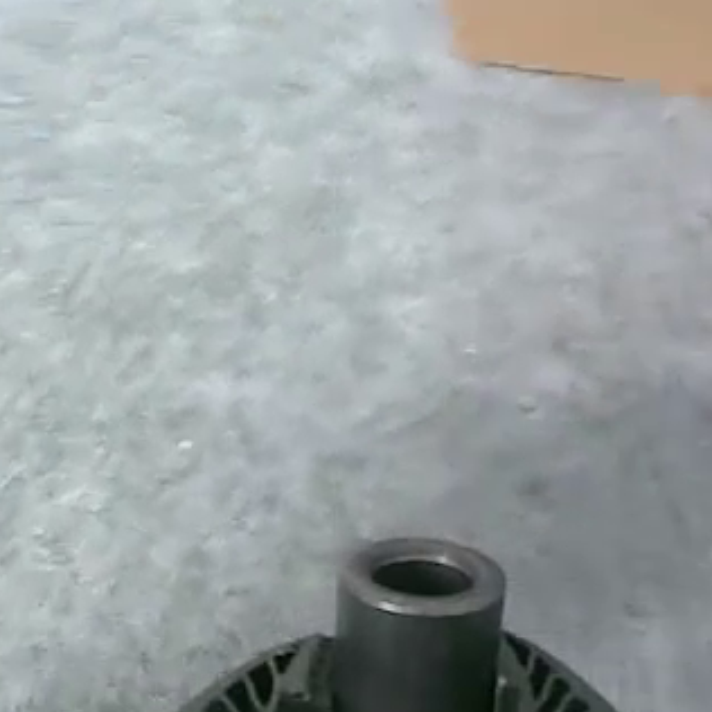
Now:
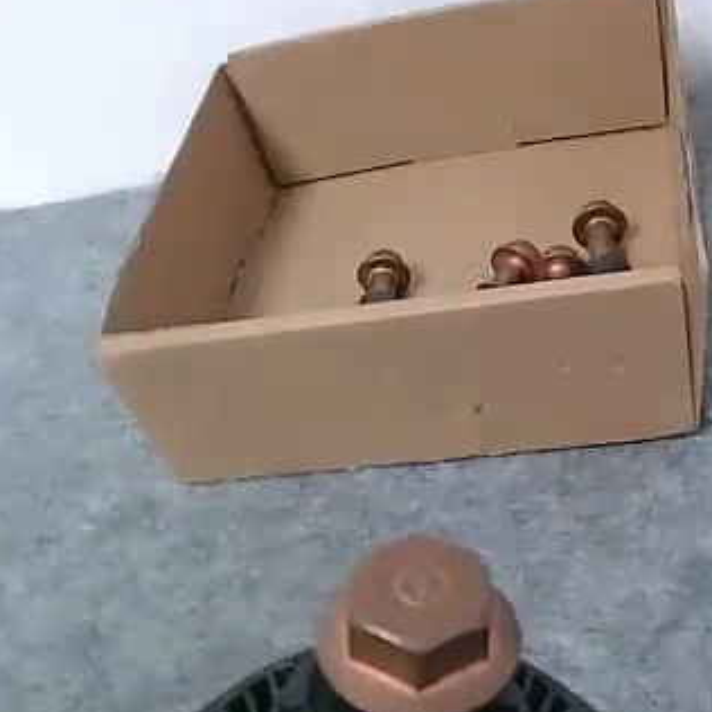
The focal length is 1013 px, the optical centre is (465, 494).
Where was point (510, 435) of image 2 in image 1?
out of view
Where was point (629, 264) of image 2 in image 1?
out of view
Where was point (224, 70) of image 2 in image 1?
out of view
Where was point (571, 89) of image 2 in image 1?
out of view
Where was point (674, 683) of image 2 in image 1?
out of view
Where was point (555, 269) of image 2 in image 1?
out of view
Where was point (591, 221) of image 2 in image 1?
out of view
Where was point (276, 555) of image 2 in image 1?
[554, 168]
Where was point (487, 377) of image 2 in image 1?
out of view
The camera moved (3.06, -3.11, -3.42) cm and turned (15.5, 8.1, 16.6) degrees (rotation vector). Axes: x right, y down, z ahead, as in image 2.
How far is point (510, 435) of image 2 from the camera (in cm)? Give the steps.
Match in image 1: out of view, so can't triangulate
Depth by eye ≈ 33.7 cm
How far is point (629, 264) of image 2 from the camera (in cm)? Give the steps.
Match in image 1: out of view, so can't triangulate
Depth by eye ≈ 37.6 cm
